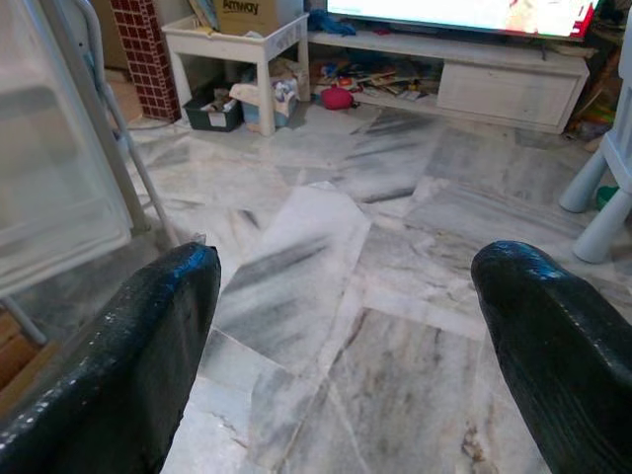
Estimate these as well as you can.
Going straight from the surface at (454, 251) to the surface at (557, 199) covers 49.9cm.
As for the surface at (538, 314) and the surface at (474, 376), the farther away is the surface at (474, 376).
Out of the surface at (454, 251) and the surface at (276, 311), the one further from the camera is the surface at (454, 251).
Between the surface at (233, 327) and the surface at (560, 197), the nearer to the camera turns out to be the surface at (233, 327).
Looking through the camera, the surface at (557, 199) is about 140.8cm away.
